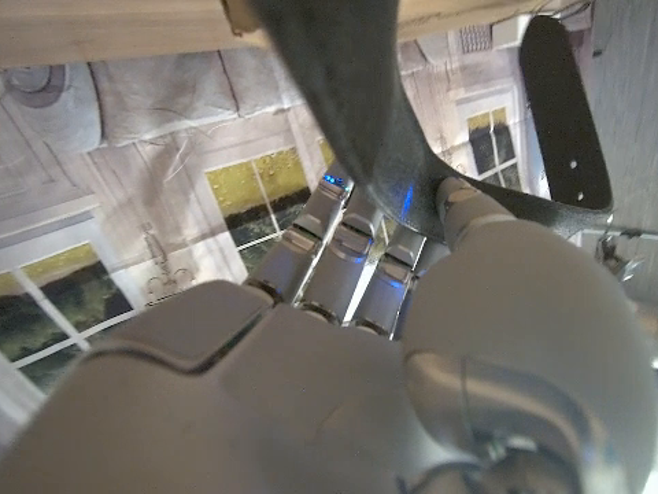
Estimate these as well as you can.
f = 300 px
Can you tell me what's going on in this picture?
A grey robotic hand with small blue lights is gripping a dark strap with holes near its end, in front of a sheet printed with windows.
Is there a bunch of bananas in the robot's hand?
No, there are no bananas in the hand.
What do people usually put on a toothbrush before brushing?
Toothpaste.
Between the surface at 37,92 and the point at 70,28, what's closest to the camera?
The closer one is the point at 70,28.
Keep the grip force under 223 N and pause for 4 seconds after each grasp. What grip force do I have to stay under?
The grip force has to stay under 223 N.
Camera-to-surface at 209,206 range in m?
I'd say 0.543 m.
